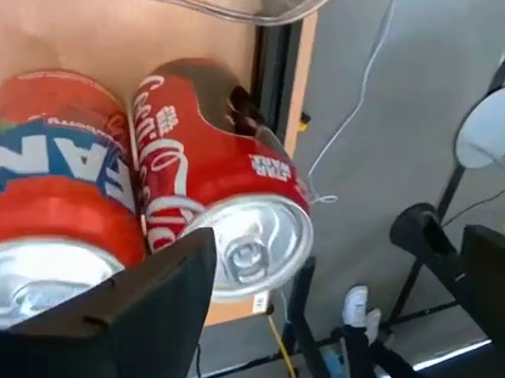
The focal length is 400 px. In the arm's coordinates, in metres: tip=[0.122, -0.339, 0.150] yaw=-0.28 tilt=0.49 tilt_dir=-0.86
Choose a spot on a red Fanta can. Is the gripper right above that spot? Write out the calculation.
Red Fanta can: pixel (33, 196)
Where the gripper would land: (270, 164)
Gap right in the picture ≈ -0.076 m
Gap up in the picture ≈ 0.004 m
Picture right, in the arm's axes = (cos(yaw), sin(yaw)) = (cos(-0.28), sin(-0.28)) = (0.961, -0.276)
Picture up, in the arm's axes = (-sin(yaw), cos(yaw)) = (0.276, 0.961)
Move = gap right · picture right + gap up · picture up = -0.076 · (0.961, -0.276) + 0.004 · (0.276, 0.961) = (-0.072, 0.025) m
Target = tip + move = (0.122, -0.339) + (-0.072, 0.025) = (0.050, -0.314) m
Length of the move = √((-0.072)² + 0.025²) = 0.076 m
Lined up (within 0.02 m)? 0.076 ≥ 0.02, so no
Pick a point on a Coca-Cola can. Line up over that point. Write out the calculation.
Coca-Cola can: pixel (226, 196)
Where the gripper would land: (270, 164)
Gap right in the picture ≈ -0.020 m
Gap up in the picture ≈ -0.004 m
Picture right, in the arm's axes = (cos(yaw), sin(yaw)) = (cos(-0.28), sin(-0.28)) = (0.961, -0.276)
Picture up, in the arm's axes = (-sin(yaw), cos(yaw)) = (0.276, 0.961)
Move = gap right · picture right + gap up · picture up = -0.020 · (0.961, -0.276) + (-0.004) · (0.276, 0.961) = (-0.020, 0.002) m
Target = tip + move = (0.122, -0.339) + (-0.020, 0.002) = (0.102, -0.337) m
Length of the move = √((-0.020)² + 0.002²) = 0.02010 m
Already lined up (within 0.02 m)? 0.02010 ≥ 0.02, so no
